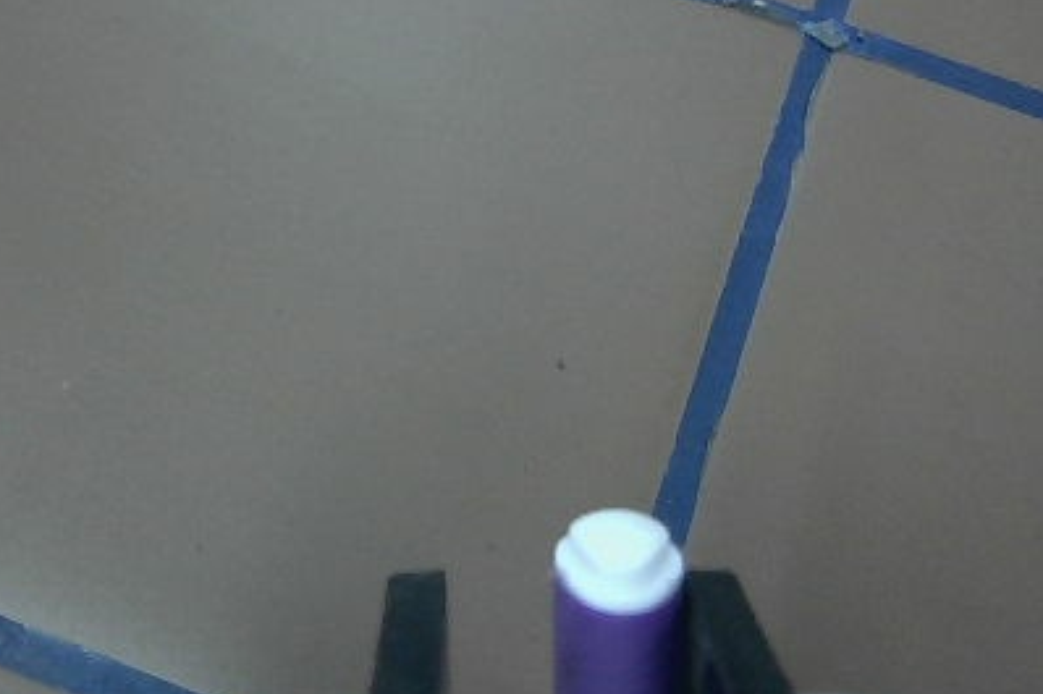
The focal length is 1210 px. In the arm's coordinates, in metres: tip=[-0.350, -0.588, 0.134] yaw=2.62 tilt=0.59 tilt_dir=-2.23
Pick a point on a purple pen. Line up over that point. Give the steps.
Purple pen: at (617, 692)
Where the gripper would land: (562, 644)
Gap right in the image: about 0.004 m
Gap up in the image: about -0.007 m
Image right, in the arm's axes = (cos(yaw), sin(yaw)) = (cos(2.62), sin(2.62)) = (-0.867, 0.498)
Image up, in the arm's axes = (-sin(yaw), cos(yaw)) = (-0.498, -0.867)
Move = gap right * image right + gap up * image up = 0.004 * (-0.867, 0.498) + (-0.007) * (-0.498, -0.867) = (0.000, 0.008) m
New position = tip + move = (-0.350, -0.588) + (0.000, 0.008) = (-0.350, -0.580) m
Length of the move = sqrt(0.000^2 + 0.008^2) = 0.008 m
Lined up before the move (within 0.02 m)? 0.008 < 0.02, so yes
